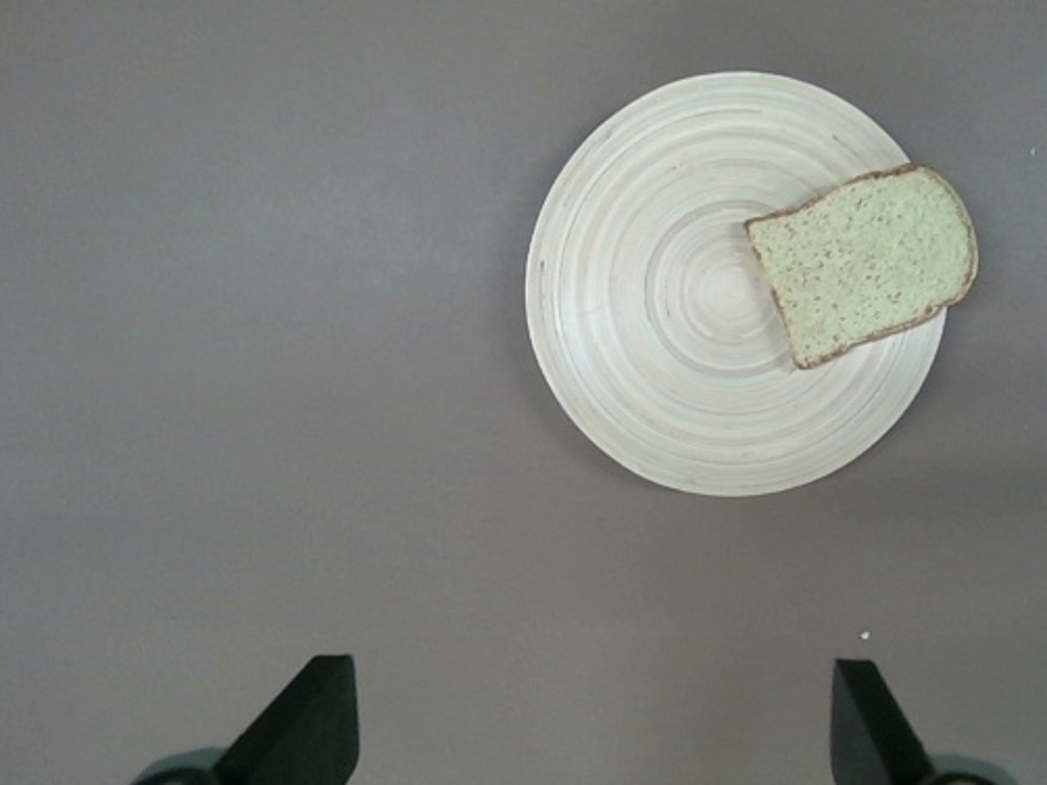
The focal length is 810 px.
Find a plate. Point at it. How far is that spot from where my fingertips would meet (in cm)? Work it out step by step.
Where the fingertips would meet: at (594, 707), depth ≈ 16.4 cm
Plate: at (658, 307), depth ≈ 61.4 cm
Ahead = object depth - fingertip depth = 61.4 - 16.4 = 45.0 cm
Right of the fingertips ≈ 2.0 cm
Down from the fingertips ≈ -13.3 cm
Total distance = √(ahead² + right² + down²) = √(45.0² + 2.0² + (-13.3)²) = 47.0 cm
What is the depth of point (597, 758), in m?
0.683
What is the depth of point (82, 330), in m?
0.646
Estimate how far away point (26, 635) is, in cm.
68.7
